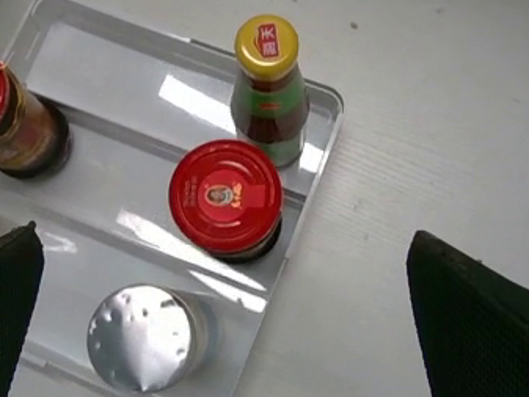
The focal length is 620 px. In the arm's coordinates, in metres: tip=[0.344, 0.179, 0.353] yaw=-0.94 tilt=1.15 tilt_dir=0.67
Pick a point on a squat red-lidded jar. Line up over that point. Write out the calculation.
Squat red-lidded jar: pixel (225, 193)
Going straight down, the gripper lands at: (273, 305)
Offset right in the image: about -0.023 m
Offset up in the image: about 0.057 m
Image right, in the arm's axes = (cos(yaw), sin(yaw)) = (cos(-0.94), sin(-0.94)) = (0.590, -0.808)
Image up, in the arm's axes = (-sin(yaw), cos(yaw)) = (0.808, 0.590)
Move = offset right * image right + offset up * image up = -0.023 * (0.590, -0.808) + 0.057 * (0.808, 0.590) = (0.032, 0.052) m
Goal = tip + move = (0.344, 0.179) + (0.032, 0.052) = (0.376, 0.231) m
Length of the move = sqrt(0.032^2 + 0.052^2) = 0.061 m
Already lined up (within 0.02 m)? 0.061 >= 0.02, so no
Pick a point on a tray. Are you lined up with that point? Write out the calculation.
Tray: pixel (142, 93)
Going straight down, the gripper lands at: (273, 305)
Offset right in the image: about -0.111 m
Offset up in the image: about 0.172 m
Image right, in the arm's axes = (cos(yaw), sin(yaw)) = (cos(-0.94), sin(-0.94)) = (0.590, -0.808)
Image up, in the arm's axes = (-sin(yaw), cos(yaw)) = (0.808, 0.590)
Move = offset right * image right + offset up * image up = -0.111 * (0.590, -0.808) + 0.172 * (0.808, 0.590) = (0.073, 0.191) m
Goal = tip + move = (0.344, 0.179) + (0.073, 0.191) = (0.417, 0.370) m
Length of the move = sqrt(0.073^2 + 0.191^2) = 0.204 m
Lined up (within 0.02 m)? 0.204 >= 0.02, so no
